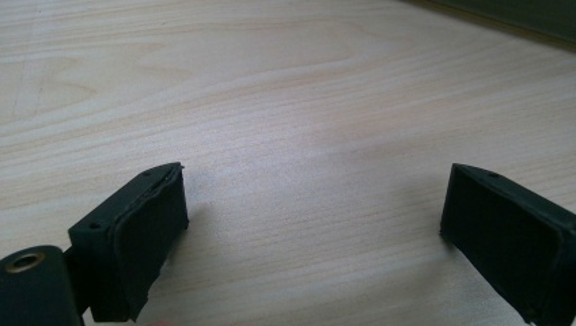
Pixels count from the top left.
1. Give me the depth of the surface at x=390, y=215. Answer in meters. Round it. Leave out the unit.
0.10
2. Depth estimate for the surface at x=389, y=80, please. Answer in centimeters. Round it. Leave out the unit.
13
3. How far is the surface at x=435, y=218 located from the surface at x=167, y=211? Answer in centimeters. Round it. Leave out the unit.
9
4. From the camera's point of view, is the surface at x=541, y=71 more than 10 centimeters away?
Yes.
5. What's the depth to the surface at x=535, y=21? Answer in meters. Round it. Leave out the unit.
0.14
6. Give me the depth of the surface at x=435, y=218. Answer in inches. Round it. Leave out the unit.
4
